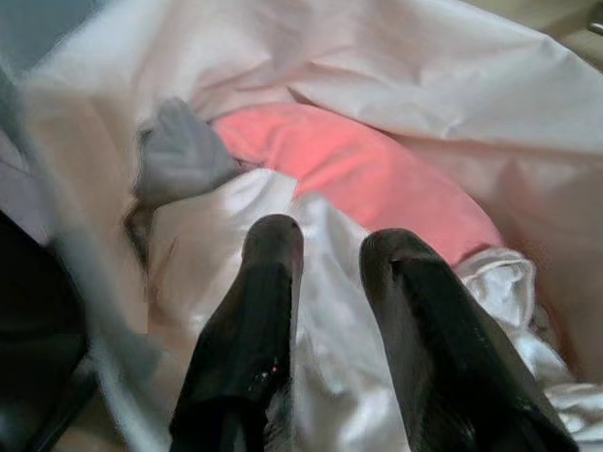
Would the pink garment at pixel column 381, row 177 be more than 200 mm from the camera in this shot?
Yes.

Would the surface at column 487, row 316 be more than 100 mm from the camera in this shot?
No.

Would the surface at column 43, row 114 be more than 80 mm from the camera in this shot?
Yes.

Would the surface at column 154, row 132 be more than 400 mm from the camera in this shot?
No.

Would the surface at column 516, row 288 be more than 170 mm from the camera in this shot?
Yes.

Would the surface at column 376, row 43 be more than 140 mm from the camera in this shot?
Yes.

